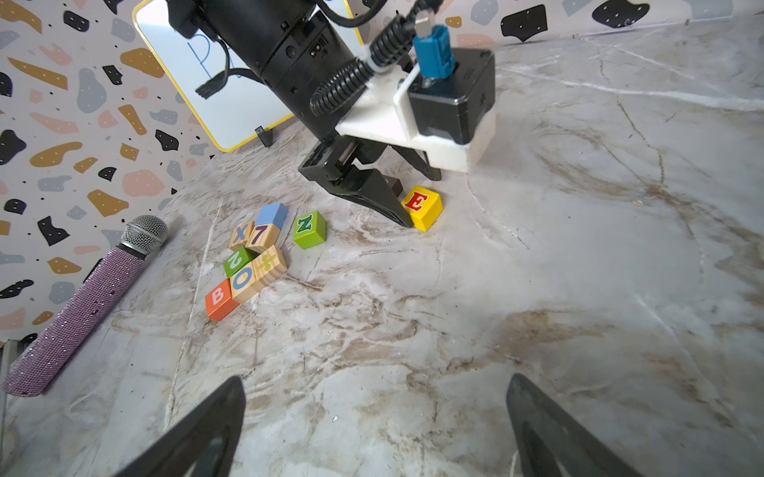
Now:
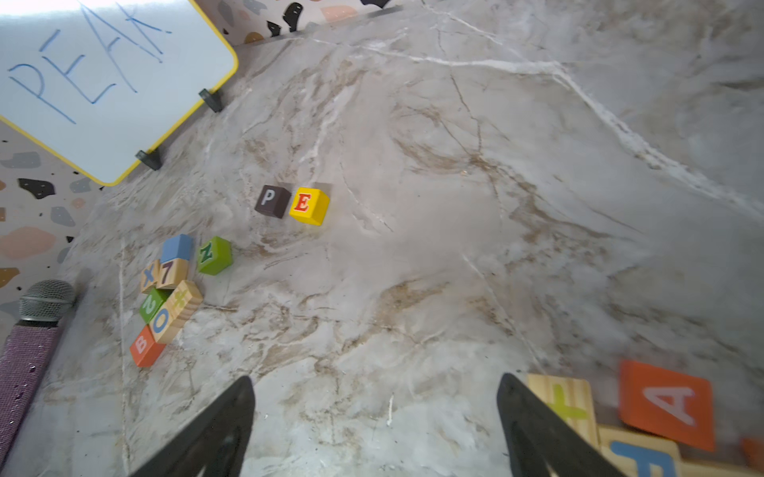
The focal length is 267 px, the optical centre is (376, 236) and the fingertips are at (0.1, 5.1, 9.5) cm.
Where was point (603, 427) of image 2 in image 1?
out of view
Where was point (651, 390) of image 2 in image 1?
out of view
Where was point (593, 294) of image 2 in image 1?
out of view
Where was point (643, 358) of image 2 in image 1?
out of view
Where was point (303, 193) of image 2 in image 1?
[419, 192]
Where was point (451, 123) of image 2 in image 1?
[618, 148]
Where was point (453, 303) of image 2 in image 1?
[620, 354]
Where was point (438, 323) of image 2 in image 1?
[595, 374]
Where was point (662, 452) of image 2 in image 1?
out of view
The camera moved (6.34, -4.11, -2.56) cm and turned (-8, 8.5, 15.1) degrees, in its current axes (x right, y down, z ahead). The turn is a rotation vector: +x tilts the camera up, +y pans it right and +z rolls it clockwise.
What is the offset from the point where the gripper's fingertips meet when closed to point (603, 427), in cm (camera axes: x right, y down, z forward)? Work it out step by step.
Same point in image 1: out of view, so can't triangulate
Estimated depth: about 14.0 cm
Right of the camera: about 12.0 cm
Down from the camera: about 9.4 cm
Offset = (right, down, depth) - fingertips = (12.0, 9.4, 14.0) - (0.1, 5.1, 9.5) = (11.9, 4.3, 4.5) cm
If I closed now, would that point be between the fingertips? no
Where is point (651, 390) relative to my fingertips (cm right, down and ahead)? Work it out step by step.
Same point in image 1: out of view, so can't triangulate
Estimated depth: about 13.4 cm
Right of the camera: about 13.9 cm
Down from the camera: about 7.2 cm
Offset = (right, down, depth) - fingertips = (13.9, 7.2, 13.4) - (0.1, 5.1, 9.5) = (13.8, 2.1, 3.9) cm
If I closed now, would that point be between the fingertips? no
